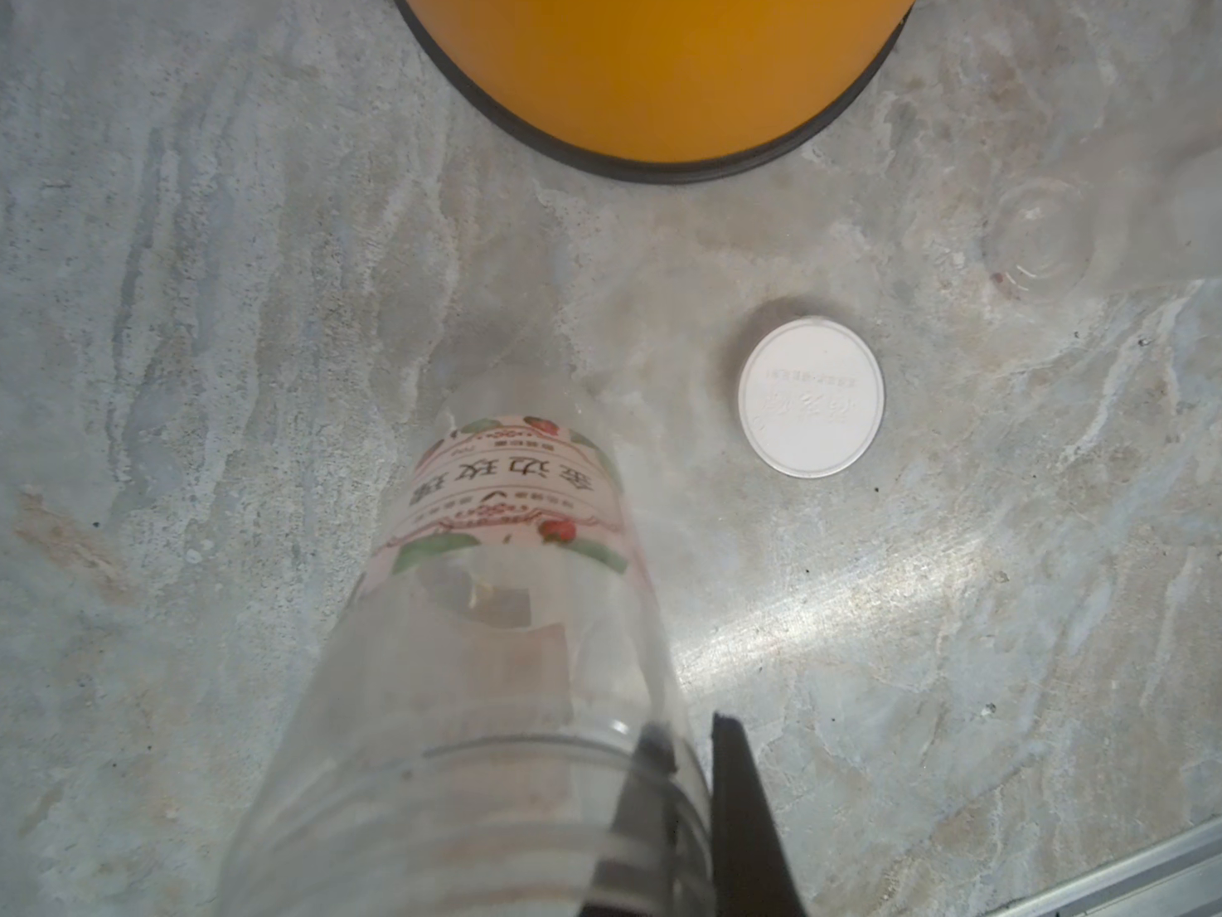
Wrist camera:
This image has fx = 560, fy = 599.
- How wide must the gripper open to fit around the white lid at pixel (808, 380)?
- A gripper closing on the white lid at pixel (808, 380) needs an opening of about 62 mm.
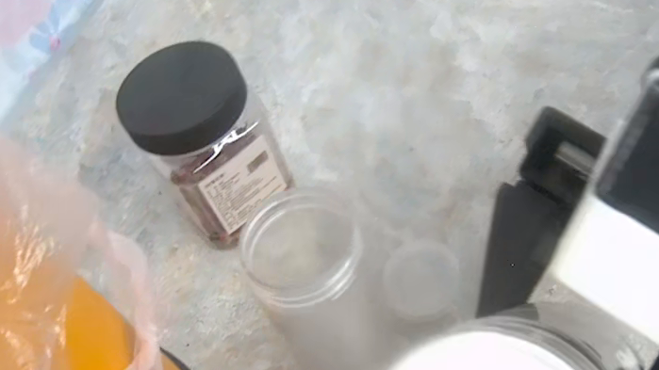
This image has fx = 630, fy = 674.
- How wide must the gripper open to fit around the black lid at pixel (181, 97)?
- A gripper closing on the black lid at pixel (181, 97) needs an opening of about 82 mm.
